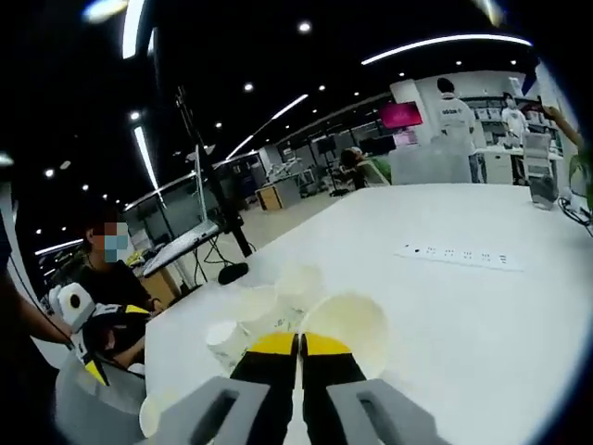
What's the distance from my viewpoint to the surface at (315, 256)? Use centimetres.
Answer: 51.1 centimetres
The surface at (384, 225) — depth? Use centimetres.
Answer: 53.4 centimetres
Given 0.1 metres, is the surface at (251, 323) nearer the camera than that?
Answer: No
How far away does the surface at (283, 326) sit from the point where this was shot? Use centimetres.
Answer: 25.1 centimetres
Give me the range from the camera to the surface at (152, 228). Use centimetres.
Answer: 496.9 centimetres
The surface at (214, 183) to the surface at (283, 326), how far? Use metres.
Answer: 0.530 metres
